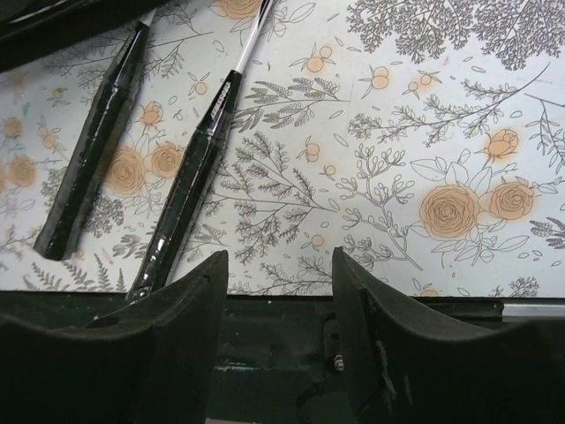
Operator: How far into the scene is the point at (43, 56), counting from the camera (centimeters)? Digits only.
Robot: 26.4
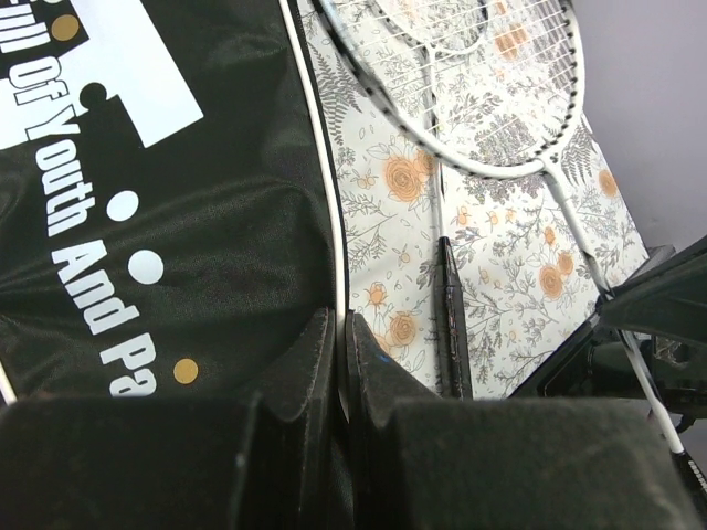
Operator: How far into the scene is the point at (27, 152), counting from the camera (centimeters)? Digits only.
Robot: 16.2
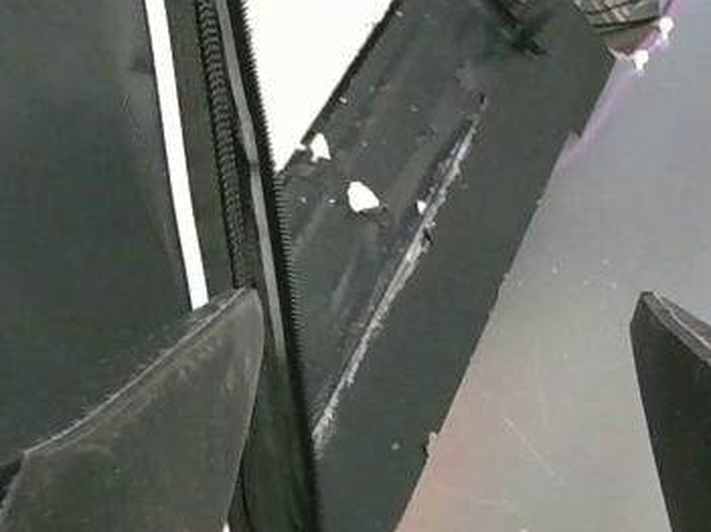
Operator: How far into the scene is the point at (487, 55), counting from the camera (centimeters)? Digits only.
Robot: 38.1
